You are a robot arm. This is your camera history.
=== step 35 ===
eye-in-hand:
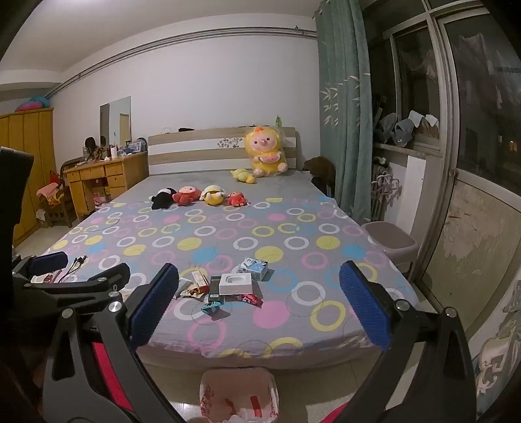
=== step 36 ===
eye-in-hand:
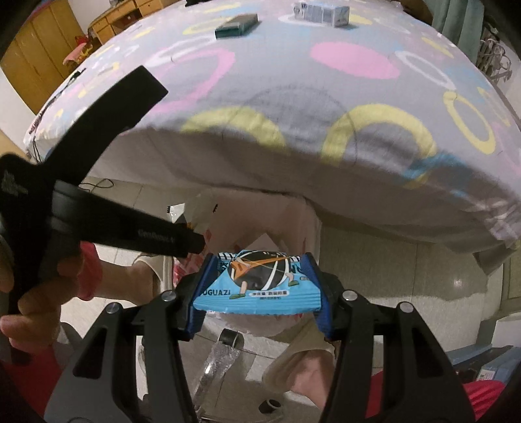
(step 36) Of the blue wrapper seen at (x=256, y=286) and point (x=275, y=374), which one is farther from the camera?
point (x=275, y=374)

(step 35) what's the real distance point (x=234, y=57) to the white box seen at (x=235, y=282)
approximately 2.34 m

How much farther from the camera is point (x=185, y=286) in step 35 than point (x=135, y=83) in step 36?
0.50 m

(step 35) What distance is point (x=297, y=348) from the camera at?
approximately 0.40 m

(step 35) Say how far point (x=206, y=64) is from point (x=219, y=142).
approximately 1.00 m

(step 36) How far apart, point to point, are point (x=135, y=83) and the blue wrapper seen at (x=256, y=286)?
approximately 0.12 m

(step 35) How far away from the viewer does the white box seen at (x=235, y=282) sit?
approximately 0.59 m

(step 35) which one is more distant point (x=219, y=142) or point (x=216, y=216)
point (x=219, y=142)

